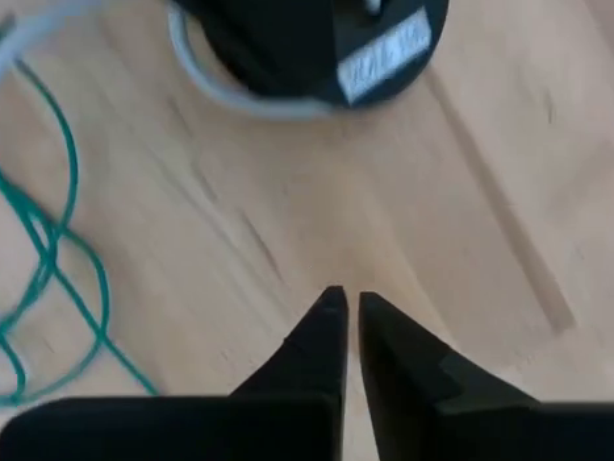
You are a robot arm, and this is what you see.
Let me check the distance from the surface at 9,295 to the surface at 459,401.
A) 1.7 inches
B) 3.3 inches
C) 6.7 inches
-> C)
What is the depth separation between the surface at 459,401 and the surface at 5,156, the farther of the two?
A) 7.8 inches
B) 4.0 inches
-> B)
How much extra distance from the camera does the surface at 9,295 have compared with the surface at 237,405?
A) 2.7 inches
B) 5.0 inches
-> B)
Give me the range from the camera to the surface at 576,331.
A) 6.2 inches
B) 3.1 inches
C) 1.5 inches
-> A)
Tell me the distance from the camera to the surface at 588,215.
A) 6.1 inches
B) 2.7 inches
C) 4.1 inches
D) 1.8 inches
-> A)
distance camera the surface at 105,223
A) 9.2 inches
B) 6.3 inches
C) 2.9 inches
D) 4.3 inches
-> B)
dist the surface at 237,405 to the surface at 588,215?
A) 6.5 inches
B) 3.5 inches
-> A)
